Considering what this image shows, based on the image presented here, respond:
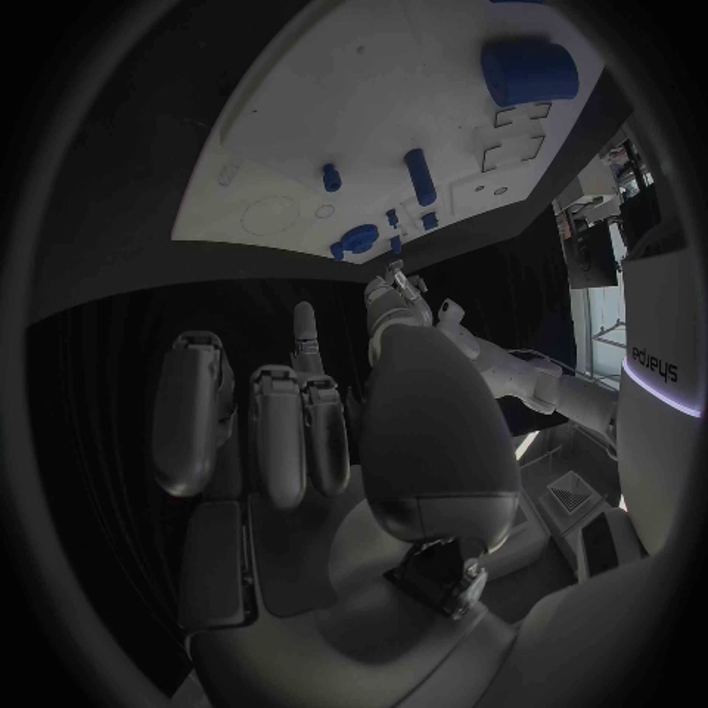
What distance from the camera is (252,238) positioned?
204mm

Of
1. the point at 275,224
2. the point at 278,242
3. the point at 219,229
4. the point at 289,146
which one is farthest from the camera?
the point at 278,242

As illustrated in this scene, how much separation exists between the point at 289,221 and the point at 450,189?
0.686 feet

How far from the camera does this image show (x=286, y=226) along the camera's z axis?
208mm

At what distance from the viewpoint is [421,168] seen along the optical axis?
12.6 cm

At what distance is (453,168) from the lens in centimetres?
16.8

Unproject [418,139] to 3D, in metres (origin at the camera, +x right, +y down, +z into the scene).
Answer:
(0.053, -0.133, 0.113)

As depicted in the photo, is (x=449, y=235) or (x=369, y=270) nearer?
(x=449, y=235)

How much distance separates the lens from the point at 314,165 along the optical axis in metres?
0.119

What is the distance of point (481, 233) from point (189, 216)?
61.2cm

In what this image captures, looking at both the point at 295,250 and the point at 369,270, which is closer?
the point at 295,250

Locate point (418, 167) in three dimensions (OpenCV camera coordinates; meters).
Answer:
(0.055, -0.120, 0.127)

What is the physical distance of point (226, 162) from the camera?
0.097 m

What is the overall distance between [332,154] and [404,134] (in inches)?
2.15

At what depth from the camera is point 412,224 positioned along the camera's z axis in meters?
0.308

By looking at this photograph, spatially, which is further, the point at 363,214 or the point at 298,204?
the point at 363,214

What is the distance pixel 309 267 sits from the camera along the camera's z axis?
1.238 feet

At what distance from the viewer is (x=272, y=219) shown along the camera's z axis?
18.4 cm

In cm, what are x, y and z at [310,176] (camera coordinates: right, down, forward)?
(-3.0, -11.0, 12.8)

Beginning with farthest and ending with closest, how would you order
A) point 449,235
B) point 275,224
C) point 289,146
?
point 449,235, point 275,224, point 289,146

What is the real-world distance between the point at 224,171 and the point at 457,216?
352 millimetres

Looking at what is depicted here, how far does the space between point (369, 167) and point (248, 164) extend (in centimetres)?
9.5

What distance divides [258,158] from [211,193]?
0.057m
